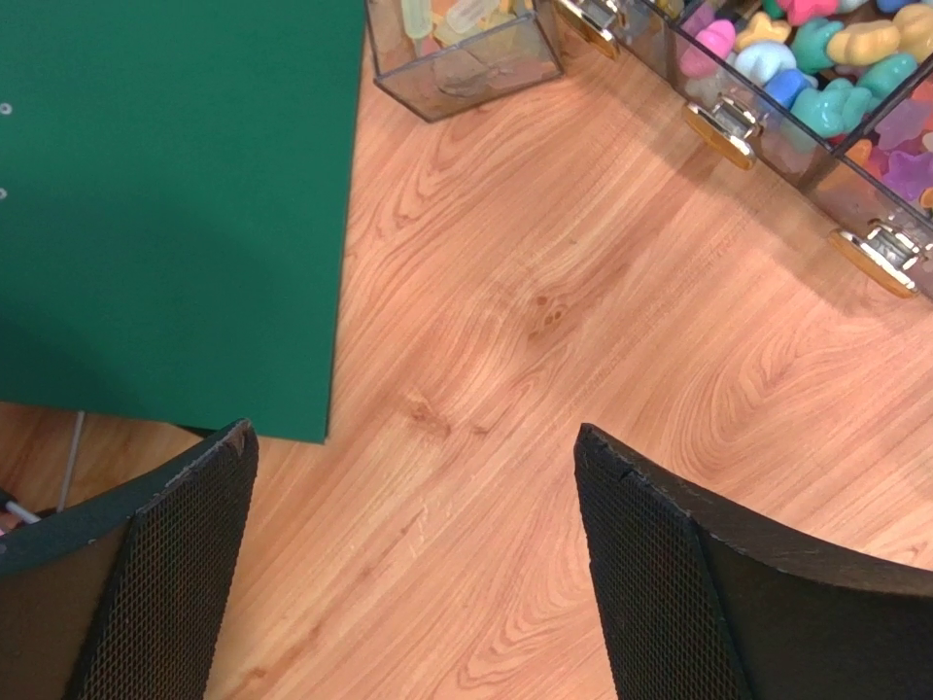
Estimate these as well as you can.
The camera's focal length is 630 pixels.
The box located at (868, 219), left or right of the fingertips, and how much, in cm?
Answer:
right 18.1 cm
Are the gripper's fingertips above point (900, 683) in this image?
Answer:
yes
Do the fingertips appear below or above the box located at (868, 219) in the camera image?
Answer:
below
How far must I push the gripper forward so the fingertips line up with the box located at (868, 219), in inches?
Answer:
4.9 in
